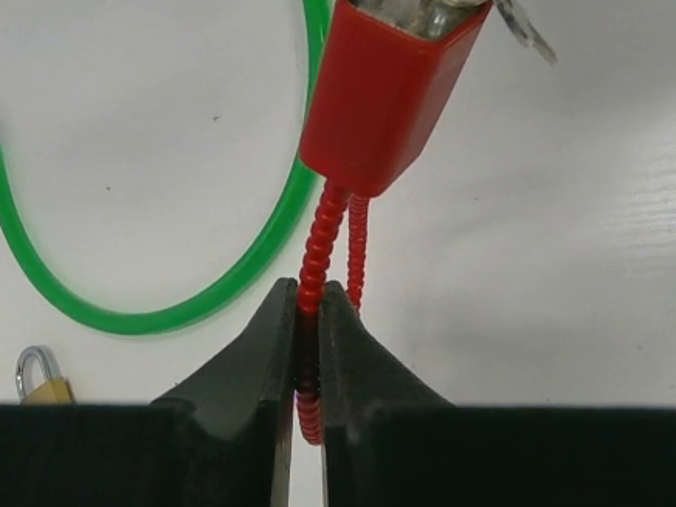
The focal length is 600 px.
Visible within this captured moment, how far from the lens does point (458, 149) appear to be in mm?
240

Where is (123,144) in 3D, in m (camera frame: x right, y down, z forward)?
(-0.128, -0.065, 0.353)

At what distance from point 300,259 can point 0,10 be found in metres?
0.338

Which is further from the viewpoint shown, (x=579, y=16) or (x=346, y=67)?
(x=579, y=16)

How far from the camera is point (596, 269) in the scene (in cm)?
21.3

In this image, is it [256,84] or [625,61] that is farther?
[256,84]

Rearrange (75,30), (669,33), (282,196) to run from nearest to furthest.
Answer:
(669,33) < (282,196) < (75,30)

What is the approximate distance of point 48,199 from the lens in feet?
1.294

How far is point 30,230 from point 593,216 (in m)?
0.357

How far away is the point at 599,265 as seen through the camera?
212 mm

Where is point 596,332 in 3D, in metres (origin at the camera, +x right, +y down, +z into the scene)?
(0.090, 0.027, 0.213)

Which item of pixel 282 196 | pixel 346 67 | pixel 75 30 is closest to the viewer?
pixel 346 67

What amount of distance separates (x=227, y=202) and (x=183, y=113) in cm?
6.1

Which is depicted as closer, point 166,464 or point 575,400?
point 166,464

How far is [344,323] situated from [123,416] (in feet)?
0.257

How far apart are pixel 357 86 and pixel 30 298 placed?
0.388 metres

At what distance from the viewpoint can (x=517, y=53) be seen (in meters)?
0.227

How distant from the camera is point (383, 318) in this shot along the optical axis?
0.846 feet

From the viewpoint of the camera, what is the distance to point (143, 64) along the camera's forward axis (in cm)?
34.4

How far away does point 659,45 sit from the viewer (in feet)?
0.660

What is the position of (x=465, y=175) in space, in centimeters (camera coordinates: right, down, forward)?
(5.0, -3.1, 23.8)

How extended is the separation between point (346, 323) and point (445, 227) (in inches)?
5.49

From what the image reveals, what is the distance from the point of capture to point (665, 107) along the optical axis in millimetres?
201
